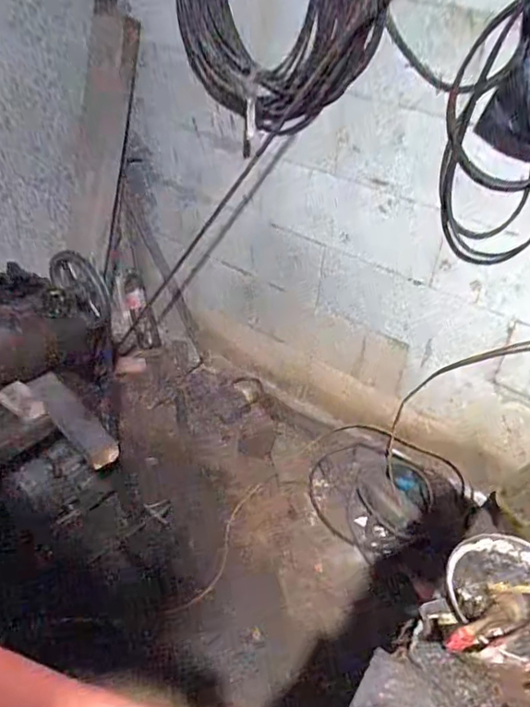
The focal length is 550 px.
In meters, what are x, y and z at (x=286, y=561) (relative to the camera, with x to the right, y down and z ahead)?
(0.062, 0.594, 1.506)

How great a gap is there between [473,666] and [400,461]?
3.649ft

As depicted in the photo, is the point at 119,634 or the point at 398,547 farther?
the point at 398,547

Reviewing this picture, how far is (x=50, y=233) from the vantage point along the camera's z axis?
199.0cm

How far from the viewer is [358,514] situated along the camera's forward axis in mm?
1672

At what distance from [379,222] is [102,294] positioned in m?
0.739

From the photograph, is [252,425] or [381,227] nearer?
[381,227]

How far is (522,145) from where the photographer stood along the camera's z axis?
3.870ft

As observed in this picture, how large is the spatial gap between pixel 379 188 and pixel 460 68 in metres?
0.324

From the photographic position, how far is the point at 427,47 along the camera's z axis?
1240mm

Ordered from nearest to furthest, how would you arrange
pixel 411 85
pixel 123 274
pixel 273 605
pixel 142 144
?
pixel 411 85, pixel 273 605, pixel 142 144, pixel 123 274

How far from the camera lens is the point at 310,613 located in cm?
140.2

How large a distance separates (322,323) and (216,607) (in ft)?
2.976

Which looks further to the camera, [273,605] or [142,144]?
[142,144]

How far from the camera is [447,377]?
155.4 centimetres

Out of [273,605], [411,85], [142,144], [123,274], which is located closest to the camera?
[411,85]

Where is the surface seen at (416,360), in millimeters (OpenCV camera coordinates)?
(444, 26, 1595)

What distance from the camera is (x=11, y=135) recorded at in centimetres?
179.7

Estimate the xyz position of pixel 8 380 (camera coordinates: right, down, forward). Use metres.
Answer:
(-0.498, 0.060, 1.111)

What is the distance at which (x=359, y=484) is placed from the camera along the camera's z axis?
5.727ft

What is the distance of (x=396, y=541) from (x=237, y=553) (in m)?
0.470

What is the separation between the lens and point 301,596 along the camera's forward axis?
4.712ft

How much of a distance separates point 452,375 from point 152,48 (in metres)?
1.169
